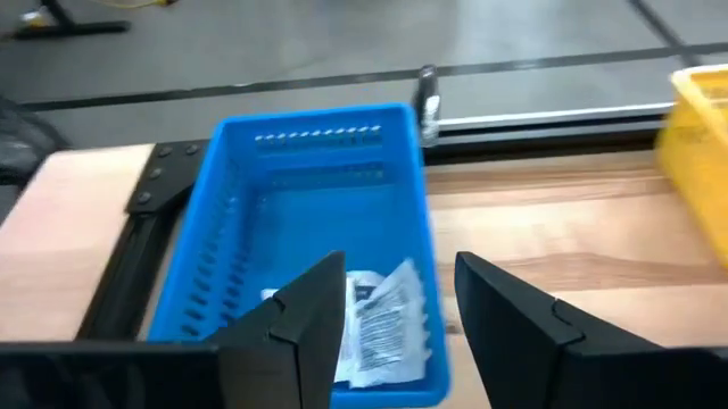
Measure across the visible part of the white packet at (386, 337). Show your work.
Actual size ≈ 4.7 cm
Edges: (382, 283), (390, 382)
Size in the image = √((390 - 382)² + (382 - 283)²) = 99 px
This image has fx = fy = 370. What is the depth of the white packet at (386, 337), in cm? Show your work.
Distance from the camera = focal length × actual size / size in the image = 370 × 4.7 / 99 = 17.6 cm
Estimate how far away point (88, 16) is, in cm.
224.1
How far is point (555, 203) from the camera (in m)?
0.225
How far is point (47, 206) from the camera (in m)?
0.263
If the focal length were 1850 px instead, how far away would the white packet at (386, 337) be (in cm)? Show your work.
Distance from the camera = focal length × actual size / size in the image = 1850 × 4.7 / 99 = 87.8 cm
